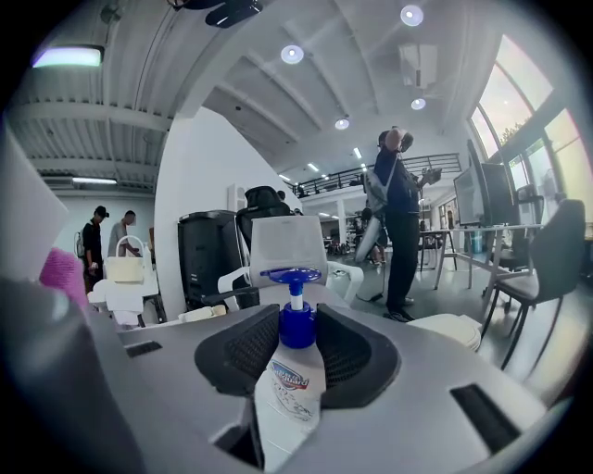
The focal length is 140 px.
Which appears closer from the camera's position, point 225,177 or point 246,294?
point 246,294

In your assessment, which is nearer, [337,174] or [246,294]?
[246,294]

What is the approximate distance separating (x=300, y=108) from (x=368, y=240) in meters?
5.814

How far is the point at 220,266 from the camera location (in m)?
1.151

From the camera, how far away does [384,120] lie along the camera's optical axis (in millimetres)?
3968

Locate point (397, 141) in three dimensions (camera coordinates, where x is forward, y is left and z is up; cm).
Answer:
(79.1, -75.2, 71.7)

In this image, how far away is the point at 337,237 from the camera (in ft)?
18.503

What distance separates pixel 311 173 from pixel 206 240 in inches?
272.38

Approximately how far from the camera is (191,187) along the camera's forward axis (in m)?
1.861

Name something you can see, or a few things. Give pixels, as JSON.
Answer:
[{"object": "cloth", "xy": [62, 268]}]

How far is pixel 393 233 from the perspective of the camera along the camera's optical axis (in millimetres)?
960

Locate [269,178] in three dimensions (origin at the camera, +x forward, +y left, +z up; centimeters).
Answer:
(343.5, 72.3, 152.7)

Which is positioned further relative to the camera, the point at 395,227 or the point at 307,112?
the point at 307,112

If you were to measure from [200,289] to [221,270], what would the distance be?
0.902 feet

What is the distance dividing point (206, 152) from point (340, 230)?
15.916 ft

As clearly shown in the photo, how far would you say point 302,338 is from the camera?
92 millimetres

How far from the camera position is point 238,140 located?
2.661 m

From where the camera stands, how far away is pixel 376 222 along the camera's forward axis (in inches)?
40.62
